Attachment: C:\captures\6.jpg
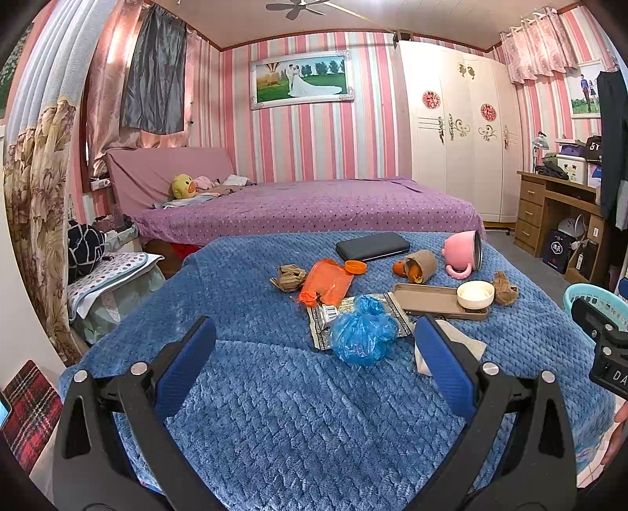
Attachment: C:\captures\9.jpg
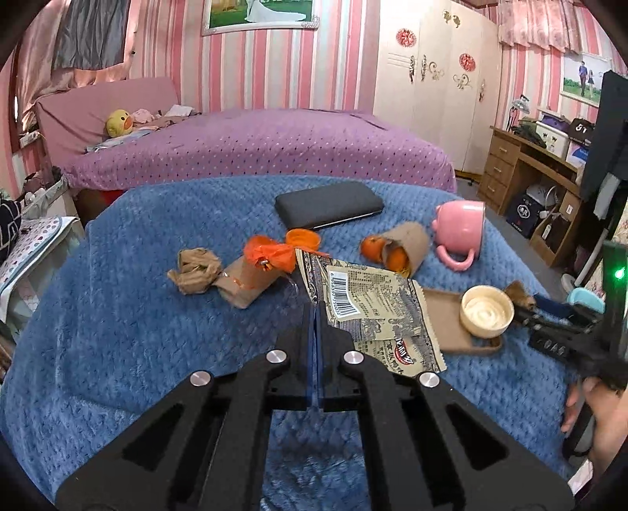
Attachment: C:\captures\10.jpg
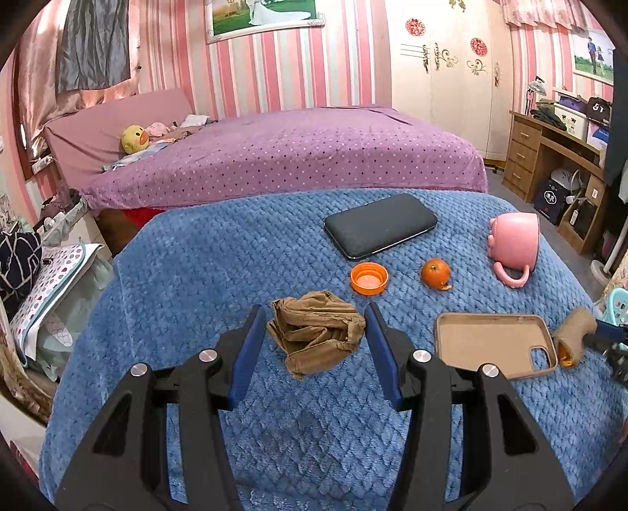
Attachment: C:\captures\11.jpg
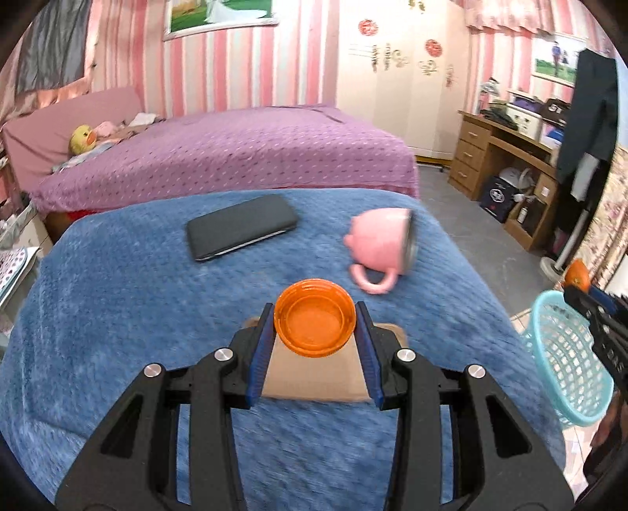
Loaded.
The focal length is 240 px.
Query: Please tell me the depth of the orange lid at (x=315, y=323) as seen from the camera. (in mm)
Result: 112 mm
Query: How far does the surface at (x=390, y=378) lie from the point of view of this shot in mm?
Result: 67 mm
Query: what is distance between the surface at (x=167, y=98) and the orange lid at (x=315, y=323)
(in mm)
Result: 3086 mm
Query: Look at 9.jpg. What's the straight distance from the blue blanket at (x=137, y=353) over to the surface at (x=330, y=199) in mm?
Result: 307 mm
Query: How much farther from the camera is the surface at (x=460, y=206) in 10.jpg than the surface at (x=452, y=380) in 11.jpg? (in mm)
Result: 284 mm
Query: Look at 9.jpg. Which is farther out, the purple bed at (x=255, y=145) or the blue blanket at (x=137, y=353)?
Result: The purple bed
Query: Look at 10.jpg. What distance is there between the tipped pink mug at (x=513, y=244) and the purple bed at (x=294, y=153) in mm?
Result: 798 mm
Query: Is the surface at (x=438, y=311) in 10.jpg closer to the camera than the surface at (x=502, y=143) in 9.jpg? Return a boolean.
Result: True
